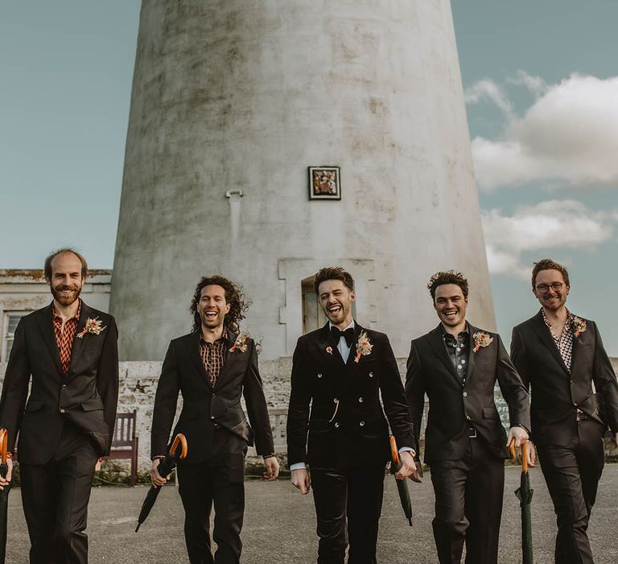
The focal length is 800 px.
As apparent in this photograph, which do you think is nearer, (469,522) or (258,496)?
(469,522)

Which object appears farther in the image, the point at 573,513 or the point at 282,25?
the point at 282,25

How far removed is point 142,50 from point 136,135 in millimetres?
1888

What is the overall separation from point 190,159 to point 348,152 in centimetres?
291

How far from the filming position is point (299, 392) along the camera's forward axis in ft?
14.9

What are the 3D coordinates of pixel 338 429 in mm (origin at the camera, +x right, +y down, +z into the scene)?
(160, 800, 4348)

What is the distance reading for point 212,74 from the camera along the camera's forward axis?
14852mm

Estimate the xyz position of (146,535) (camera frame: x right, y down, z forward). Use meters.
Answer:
(-1.32, 2.07, 6.52)

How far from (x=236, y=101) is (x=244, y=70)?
601 mm

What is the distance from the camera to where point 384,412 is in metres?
4.68

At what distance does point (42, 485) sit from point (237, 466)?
1044 mm

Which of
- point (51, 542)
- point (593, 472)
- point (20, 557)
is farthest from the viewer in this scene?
point (20, 557)

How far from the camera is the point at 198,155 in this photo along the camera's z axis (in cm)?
1462

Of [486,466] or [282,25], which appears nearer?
[486,466]

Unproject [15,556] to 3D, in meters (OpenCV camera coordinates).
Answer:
(-2.14, 2.00, 5.83)

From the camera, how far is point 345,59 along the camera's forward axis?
14711 millimetres

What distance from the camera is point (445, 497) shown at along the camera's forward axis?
4352 mm

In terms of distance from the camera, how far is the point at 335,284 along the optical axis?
14.8 ft

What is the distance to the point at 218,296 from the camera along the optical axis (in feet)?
15.6

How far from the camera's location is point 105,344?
4.55 metres

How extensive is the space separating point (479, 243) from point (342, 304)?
11.8 m

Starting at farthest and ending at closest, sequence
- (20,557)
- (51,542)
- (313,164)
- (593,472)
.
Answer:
1. (313,164)
2. (20,557)
3. (593,472)
4. (51,542)

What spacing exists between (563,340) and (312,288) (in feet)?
29.9
